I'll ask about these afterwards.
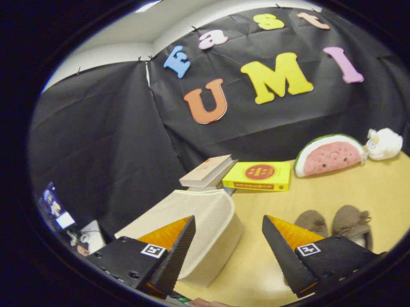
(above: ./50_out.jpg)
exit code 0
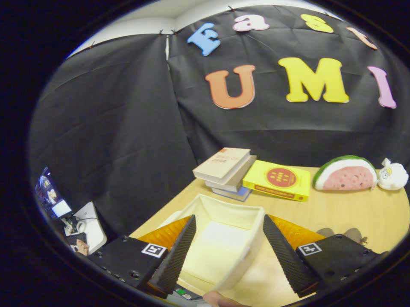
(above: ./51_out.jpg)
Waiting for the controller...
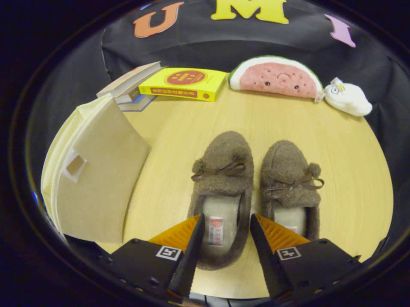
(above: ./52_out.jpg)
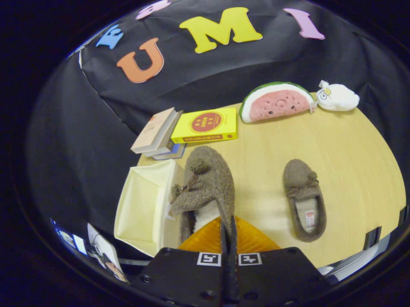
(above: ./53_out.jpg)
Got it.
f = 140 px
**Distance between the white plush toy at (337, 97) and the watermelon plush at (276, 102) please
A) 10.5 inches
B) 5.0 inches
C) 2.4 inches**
A

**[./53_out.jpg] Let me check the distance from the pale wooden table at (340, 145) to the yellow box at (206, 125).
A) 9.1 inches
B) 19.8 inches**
B

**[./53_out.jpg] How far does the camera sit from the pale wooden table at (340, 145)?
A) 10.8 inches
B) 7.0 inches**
A

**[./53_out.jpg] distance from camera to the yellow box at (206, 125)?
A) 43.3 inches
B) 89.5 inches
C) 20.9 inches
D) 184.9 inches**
C

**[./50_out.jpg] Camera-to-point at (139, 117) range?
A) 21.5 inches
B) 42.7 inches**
B

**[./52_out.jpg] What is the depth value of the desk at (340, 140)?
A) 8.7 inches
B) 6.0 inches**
A

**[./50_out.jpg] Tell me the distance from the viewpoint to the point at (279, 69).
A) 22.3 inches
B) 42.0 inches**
A

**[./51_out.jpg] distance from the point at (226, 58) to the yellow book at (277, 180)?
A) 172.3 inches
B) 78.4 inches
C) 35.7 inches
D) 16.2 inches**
C

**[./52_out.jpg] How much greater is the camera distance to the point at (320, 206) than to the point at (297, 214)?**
1.0 inches

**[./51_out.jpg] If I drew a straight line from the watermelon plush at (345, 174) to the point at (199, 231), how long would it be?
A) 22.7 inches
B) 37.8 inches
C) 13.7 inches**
A

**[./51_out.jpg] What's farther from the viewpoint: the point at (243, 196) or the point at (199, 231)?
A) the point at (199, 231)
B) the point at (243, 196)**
B

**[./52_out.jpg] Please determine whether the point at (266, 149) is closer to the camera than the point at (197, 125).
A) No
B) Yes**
B

